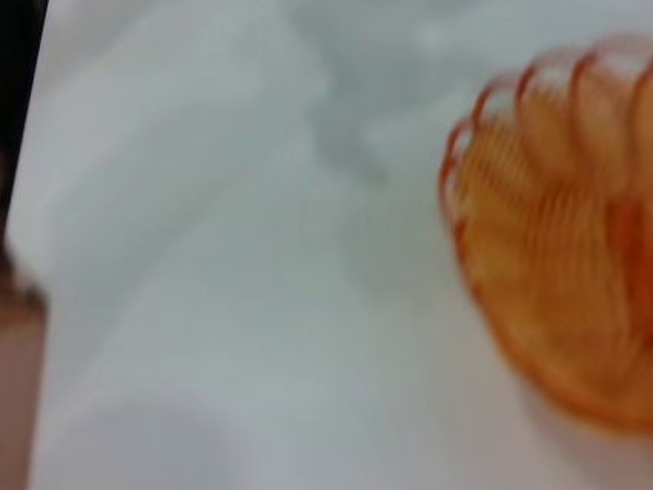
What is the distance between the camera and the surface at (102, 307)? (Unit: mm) 394
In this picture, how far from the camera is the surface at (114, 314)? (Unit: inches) 15.3
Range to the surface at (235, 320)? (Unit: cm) 37.9
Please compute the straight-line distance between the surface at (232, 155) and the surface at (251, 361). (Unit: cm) 13.1
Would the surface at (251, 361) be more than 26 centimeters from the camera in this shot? Yep
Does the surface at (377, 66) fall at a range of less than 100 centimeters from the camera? Yep
